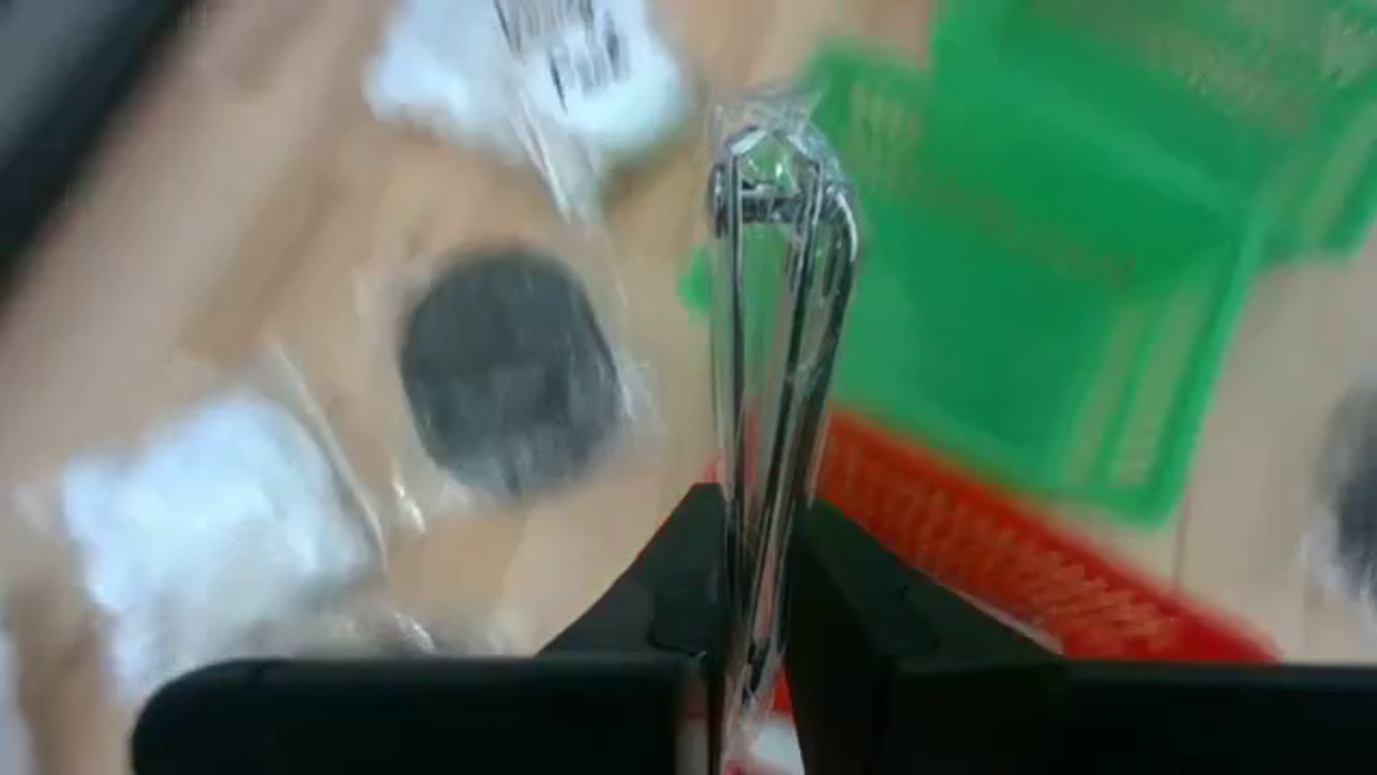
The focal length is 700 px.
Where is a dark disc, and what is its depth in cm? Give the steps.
Position in the image: (508, 367)
Edges: (410, 403), (604, 338)
Size in pixels = √((604 − 410)² + (403 − 338)²) = 205 px
Real size ≈ 7.3 cm
Depth = focal length × real size / size in pixels = 700 × 7.3 / 205 = 24.9 cm
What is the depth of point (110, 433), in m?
0.253
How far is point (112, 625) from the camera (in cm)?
21.2
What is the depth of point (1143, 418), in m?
0.214
